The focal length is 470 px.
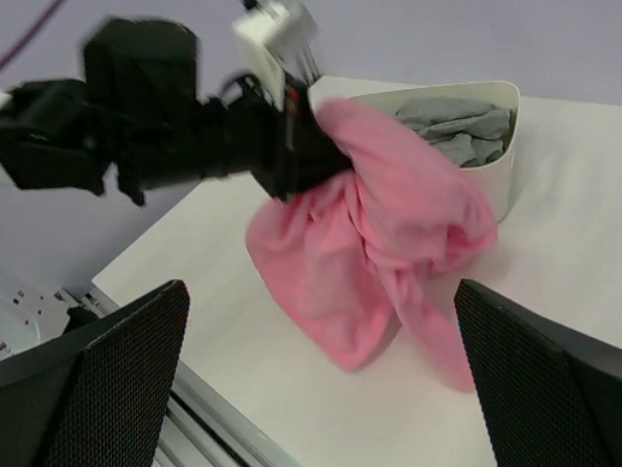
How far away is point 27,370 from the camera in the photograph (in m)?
0.081

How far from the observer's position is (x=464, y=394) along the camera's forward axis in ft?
1.637

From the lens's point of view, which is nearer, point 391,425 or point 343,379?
point 391,425

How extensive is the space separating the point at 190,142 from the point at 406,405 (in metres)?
0.361

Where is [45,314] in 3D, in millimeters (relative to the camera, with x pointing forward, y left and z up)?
(557, 311, -95)

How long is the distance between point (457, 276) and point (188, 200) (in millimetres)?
578

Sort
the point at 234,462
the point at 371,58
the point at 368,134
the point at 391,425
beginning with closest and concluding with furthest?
1. the point at 368,134
2. the point at 391,425
3. the point at 234,462
4. the point at 371,58

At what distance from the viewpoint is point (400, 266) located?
0.435 m

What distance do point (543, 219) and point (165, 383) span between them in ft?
1.982

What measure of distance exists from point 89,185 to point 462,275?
449 millimetres

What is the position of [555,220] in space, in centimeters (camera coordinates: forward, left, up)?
(61.0, -32.3, 1.7)

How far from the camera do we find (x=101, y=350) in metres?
0.095

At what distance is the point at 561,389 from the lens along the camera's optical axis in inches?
3.27

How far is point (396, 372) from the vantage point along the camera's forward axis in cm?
54.4

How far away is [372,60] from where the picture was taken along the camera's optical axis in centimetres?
100.4

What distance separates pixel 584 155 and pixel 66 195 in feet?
2.809

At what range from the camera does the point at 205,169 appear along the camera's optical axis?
0.356 meters

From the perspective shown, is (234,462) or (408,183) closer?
(408,183)

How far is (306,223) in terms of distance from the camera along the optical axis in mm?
438

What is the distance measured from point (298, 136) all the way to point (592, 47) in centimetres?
56.8

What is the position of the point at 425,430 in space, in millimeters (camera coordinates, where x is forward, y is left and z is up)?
(488, -119, -205)

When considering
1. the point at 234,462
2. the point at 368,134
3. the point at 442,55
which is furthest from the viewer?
the point at 442,55

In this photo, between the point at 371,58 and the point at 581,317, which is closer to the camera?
the point at 581,317
